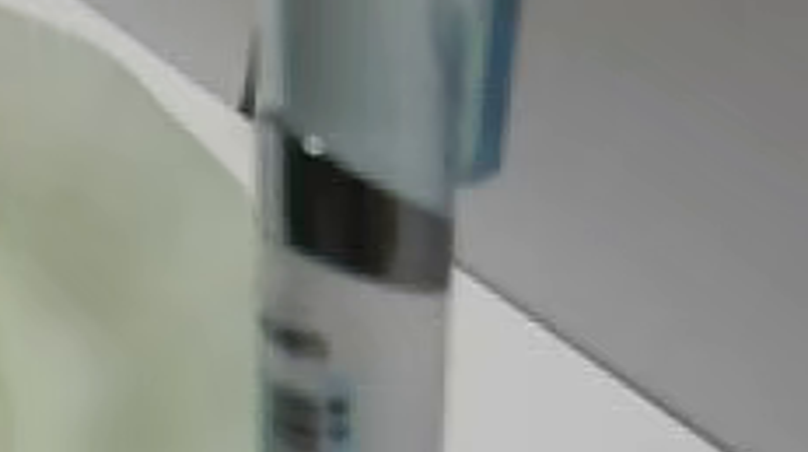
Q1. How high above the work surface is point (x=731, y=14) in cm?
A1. 11.7 cm

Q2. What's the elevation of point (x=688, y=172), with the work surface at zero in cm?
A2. 7.1 cm

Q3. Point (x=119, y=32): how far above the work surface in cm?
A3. 0.0 cm

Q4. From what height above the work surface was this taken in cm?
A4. 34.8 cm

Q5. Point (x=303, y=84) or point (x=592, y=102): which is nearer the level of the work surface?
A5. point (x=592, y=102)

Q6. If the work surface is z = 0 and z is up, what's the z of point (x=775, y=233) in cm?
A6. 7.0 cm

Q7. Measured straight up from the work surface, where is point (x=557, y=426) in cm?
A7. 0.0 cm

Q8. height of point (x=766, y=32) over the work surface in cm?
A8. 11.7 cm

